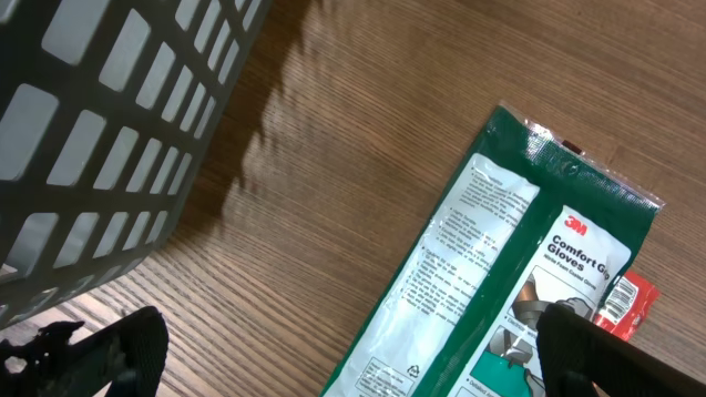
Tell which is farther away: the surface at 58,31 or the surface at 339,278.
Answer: the surface at 339,278
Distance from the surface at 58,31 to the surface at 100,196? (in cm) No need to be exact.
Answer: 7 centimetres
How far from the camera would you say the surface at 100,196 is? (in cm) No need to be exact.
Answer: 15 centimetres
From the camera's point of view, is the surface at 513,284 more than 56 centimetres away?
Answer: no
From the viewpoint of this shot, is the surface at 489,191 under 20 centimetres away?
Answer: no
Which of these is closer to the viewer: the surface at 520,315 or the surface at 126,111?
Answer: the surface at 126,111
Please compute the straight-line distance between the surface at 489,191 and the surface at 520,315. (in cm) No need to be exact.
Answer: 9 centimetres
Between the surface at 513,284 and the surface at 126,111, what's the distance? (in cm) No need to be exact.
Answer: 24 centimetres
